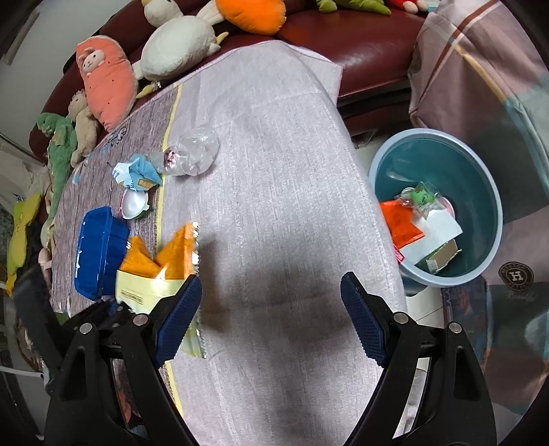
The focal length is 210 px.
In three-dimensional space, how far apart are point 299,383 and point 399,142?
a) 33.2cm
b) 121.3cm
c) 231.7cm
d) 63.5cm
a
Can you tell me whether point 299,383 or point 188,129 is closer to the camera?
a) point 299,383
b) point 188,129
a
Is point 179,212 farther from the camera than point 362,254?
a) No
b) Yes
b
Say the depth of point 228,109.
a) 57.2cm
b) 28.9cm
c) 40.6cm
b
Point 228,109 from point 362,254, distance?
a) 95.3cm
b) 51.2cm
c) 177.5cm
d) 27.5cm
d
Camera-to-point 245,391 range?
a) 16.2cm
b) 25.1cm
a
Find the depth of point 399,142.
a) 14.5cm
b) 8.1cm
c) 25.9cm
c
